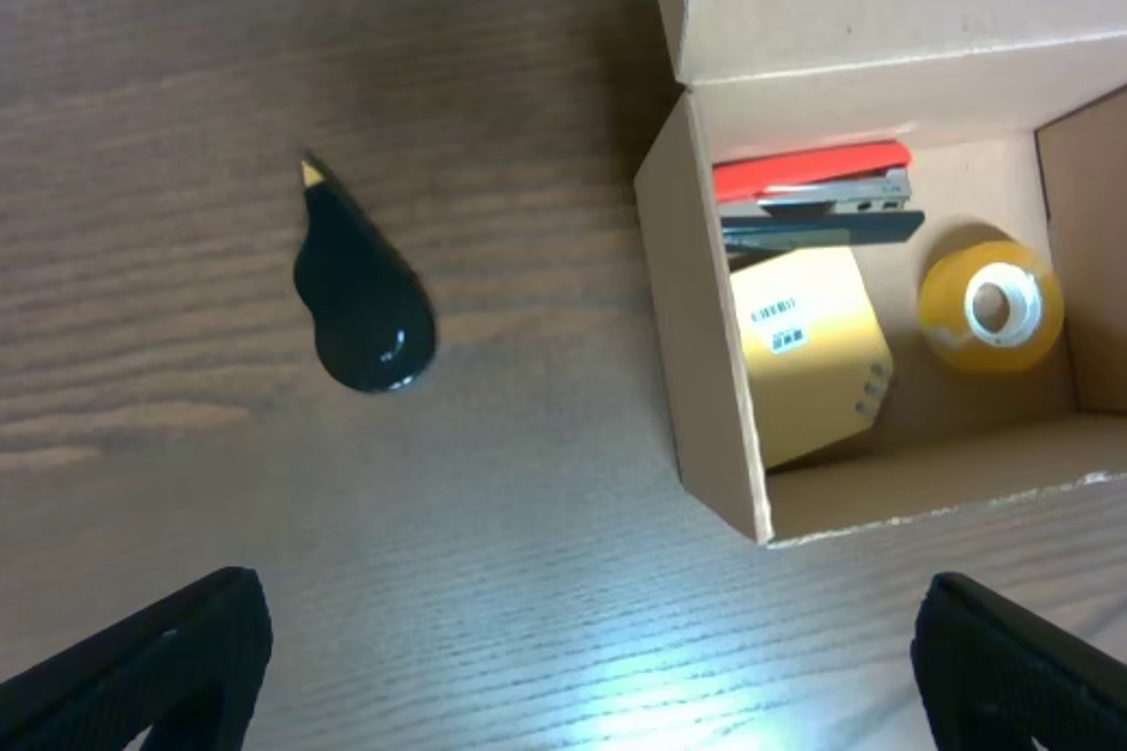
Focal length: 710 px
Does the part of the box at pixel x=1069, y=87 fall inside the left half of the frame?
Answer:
No
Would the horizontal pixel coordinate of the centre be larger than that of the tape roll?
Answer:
No
